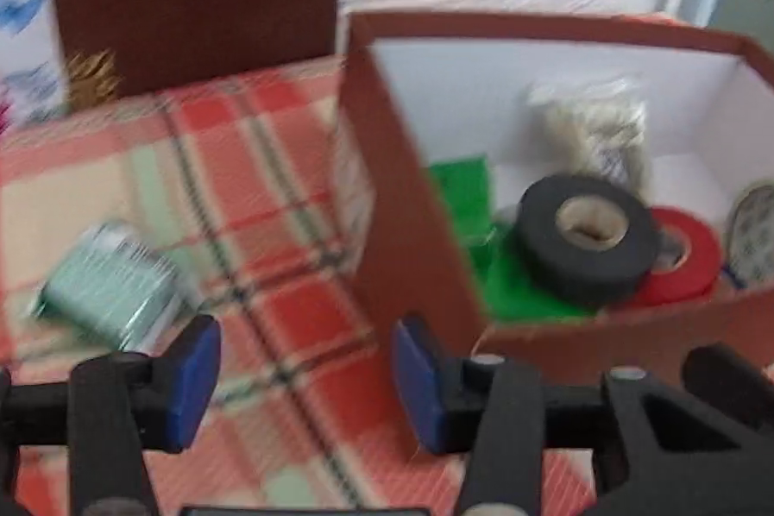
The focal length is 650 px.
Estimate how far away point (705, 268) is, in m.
0.274
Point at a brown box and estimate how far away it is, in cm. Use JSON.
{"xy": [622, 332], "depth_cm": 17.6}
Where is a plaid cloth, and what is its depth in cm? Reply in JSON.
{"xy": [295, 220], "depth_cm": 33.5}
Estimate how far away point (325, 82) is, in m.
0.426
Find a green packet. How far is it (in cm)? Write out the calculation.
Location: (115, 294)
Endpoints: (88, 338), (156, 249)
Apparent span = sqrt((156 - 88)^2 + (338 - 249)^2) = 112 px
Actual span: about 4.9 cm
Depth = focal length * actual span / apparent span = 650 * 4.9 / 112 = 28.4 cm
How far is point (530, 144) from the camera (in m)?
0.363
